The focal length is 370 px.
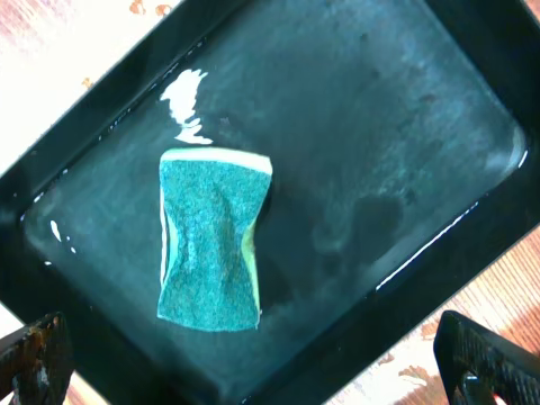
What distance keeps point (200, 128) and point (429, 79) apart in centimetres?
13.0

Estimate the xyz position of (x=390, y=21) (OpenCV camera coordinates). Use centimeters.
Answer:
(6.6, -9.8, 20.1)

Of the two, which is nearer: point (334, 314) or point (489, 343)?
point (489, 343)

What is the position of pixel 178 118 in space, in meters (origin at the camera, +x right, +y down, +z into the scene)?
(-0.050, -0.046, 0.198)

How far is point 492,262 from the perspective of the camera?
0.180 metres

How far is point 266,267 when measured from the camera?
214mm

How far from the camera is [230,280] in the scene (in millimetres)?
180

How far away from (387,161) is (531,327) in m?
0.145

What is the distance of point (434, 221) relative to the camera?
0.714ft

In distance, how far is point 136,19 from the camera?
0.192m

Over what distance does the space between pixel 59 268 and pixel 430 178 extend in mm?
220

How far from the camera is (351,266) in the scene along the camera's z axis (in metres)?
0.217

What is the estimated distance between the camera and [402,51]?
0.667 ft

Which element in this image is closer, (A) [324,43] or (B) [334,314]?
(A) [324,43]

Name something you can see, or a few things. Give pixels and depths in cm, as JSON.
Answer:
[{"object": "sponge", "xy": [213, 243], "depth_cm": 17.5}, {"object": "wet black tray", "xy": [401, 134], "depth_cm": 20.9}]

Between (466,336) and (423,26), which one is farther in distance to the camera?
(423,26)

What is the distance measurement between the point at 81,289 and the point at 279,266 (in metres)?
0.116

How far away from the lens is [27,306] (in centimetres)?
17.5
